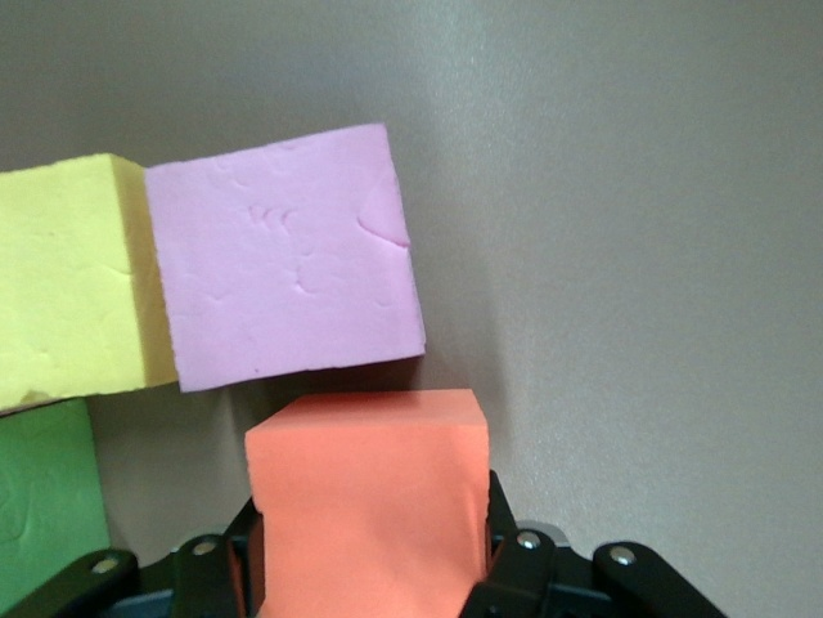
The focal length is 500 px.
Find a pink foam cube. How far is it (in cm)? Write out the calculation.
Location: (280, 238)
Opposite edges: (161, 278), (408, 237)
Apparent size = √((408 − 161)² + (278 − 237)²) = 250 px
Actual size ≈ 6.4 cm
Distance from the camera = focal length × actual size / apparent size = 500 × 6.4 / 250 = 12.8 cm
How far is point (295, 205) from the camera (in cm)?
12.7
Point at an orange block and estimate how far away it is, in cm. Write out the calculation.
Location: (369, 482)
Opposite edges: (256, 504), (486, 504)
Apparent size = 486 − 256 = 230 px
Actual size ≈ 5.9 cm
Distance from the camera = focal length × actual size / apparent size = 500 × 5.9 / 230 = 12.8 cm
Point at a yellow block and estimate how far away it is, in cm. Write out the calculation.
Location: (84, 325)
Opposite edges: (54, 165), (88, 393)
Apparent size = √((88 − 54)² + (393 − 165)²) = 231 px
Actual size ≈ 5.9 cm
Distance from the camera = focal length × actual size / apparent size = 500 × 5.9 / 231 = 12.8 cm
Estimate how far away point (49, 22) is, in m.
0.190
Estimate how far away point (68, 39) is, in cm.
18.9
